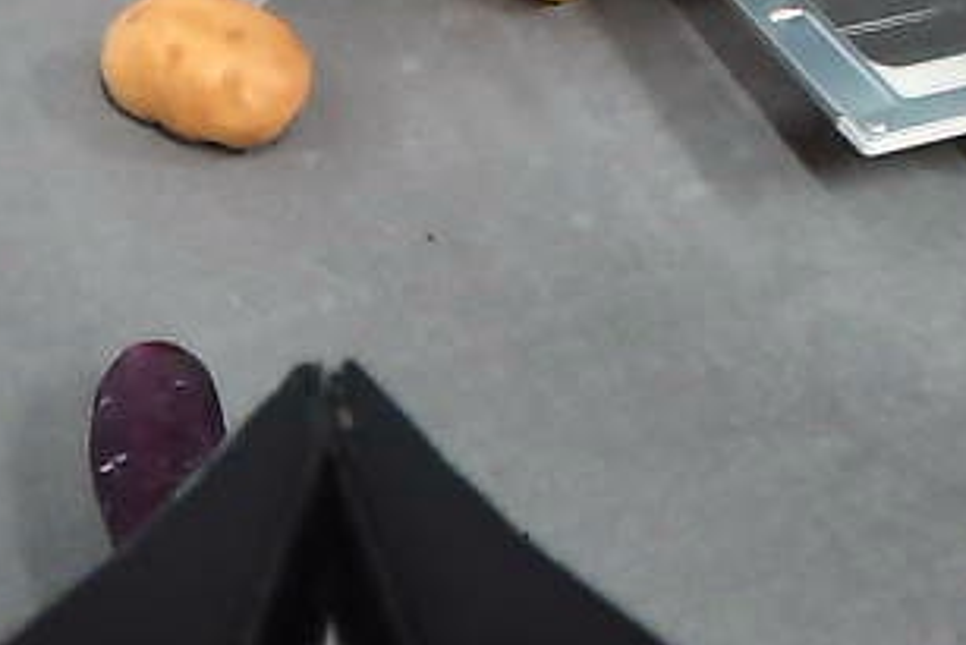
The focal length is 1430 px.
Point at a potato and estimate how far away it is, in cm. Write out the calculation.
Location: (199, 64)
Edge pixels: (111, 23), (300, 109)
Span in the image = √((300 − 111)² + (109 − 23)²) = 208 px
Actual span ≈ 8.9 cm
Distance = focal length × actual span ÷ span in the image = 1430 × 8.9 ÷ 208 = 61.2 cm
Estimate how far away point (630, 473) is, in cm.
48.9
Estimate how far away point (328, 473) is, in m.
0.11
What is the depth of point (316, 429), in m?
0.11
